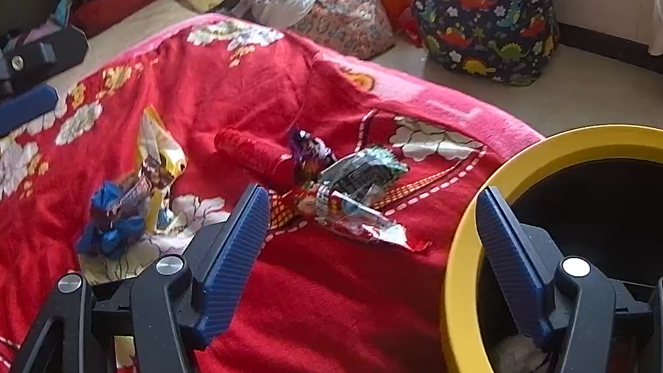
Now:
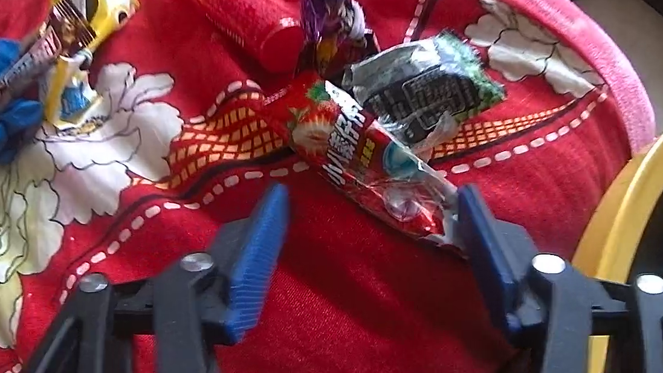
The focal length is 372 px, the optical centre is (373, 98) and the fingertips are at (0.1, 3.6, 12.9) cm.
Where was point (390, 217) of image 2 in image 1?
[351, 235]
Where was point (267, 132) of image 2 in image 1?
[284, 211]
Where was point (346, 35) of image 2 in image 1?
[317, 157]
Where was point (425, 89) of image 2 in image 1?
[361, 176]
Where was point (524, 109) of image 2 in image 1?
[425, 174]
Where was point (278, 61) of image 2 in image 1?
[284, 178]
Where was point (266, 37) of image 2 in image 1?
[275, 166]
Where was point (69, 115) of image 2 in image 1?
[160, 226]
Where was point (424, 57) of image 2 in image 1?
[359, 160]
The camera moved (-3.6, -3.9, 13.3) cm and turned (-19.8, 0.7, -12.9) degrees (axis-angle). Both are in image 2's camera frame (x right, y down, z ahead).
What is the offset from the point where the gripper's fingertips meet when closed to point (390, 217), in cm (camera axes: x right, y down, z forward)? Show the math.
In image 1: (351, 235)
Lens distortion: small
Without the rotation = (351, 235) rotated by (19.8, -0.7, 12.9) degrees = (334, 94)
Parallax in y = 94 − 217 = -123 px
Pixels from centre = 94 − 98 = -4 px
Depth = (focal length × move down − pixels from centre × move ahead) / parallax = (372 × (-3.9) − (-4) × 13.3) / (-123) = (-1450.8 − (-53.2)) / (-123) = -1397.6 / (-123) = 11.4 cm
Right of the camera ≈ 0.5 cm
Down from the camera ≈ 3.8 cm
Offset = (right, down, depth) − fingertips = (0.5, 3.8, 11.4) − (0.1, 3.6, 12.9) = (0.4, 0.2, -1.5) cm
Between the fingers? yes
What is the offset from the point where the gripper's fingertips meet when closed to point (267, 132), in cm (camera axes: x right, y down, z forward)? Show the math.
In image 1: (284, 211)
Lens distortion: too large to triangulate
Estimated depth ≈ 14.0 cm
Right of the camera = (x − centre x) × depth / focal length = (267 − 373) × 14.0 / 372 = -4.0 cm
Down from the camera = (y − centre y) × depth / focal length = (132 − 98) × 14.0 / 372 = 1.3 cm
Offset = (right, down, depth) − fingertips = (-4.0, 1.3, 14.0) − (0.1, 3.6, 12.9) = (-4.1, -2.3, 1.1) cm
Between the fingers? no
